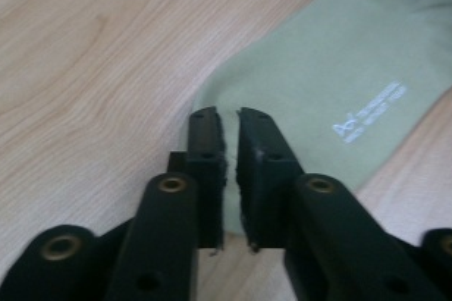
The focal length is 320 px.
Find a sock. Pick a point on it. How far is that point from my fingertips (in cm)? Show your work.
Where the fingertips would meet: pixel (225, 146), depth ≈ 11.4 cm
Sock: pixel (402, 28), depth ≈ 16.3 cm
Forward = object depth - fingertip depth = 16.3 - 11.4 = 4.9 cm
Right of the fingertips ≈ 9.6 cm
Down from the fingertips ≈ -5.7 cm
Straight-line distance = sqrt(forward^2 + right^2 + down^2) = sqrt(4.9^2 + 9.6^2 + (-5.7)^2) = 12.2 cm
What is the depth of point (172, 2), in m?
0.187
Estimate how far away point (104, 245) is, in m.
0.066
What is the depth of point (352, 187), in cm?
12.1
